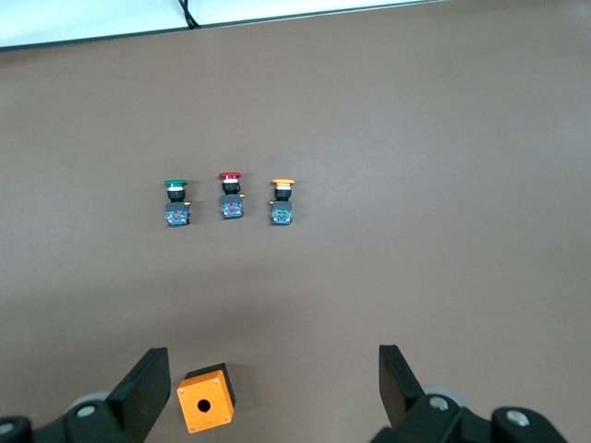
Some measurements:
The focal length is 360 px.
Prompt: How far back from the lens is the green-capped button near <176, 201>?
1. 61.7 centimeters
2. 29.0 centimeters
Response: 1

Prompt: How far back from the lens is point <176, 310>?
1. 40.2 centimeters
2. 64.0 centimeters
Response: 2

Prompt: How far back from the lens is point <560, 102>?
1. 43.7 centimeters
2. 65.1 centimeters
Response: 2

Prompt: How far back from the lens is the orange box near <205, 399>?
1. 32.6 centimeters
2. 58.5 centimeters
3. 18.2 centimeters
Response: 2

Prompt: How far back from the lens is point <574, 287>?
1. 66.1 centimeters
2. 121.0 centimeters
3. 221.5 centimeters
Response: 1

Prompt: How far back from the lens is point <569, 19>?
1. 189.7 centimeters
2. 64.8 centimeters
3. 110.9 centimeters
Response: 2

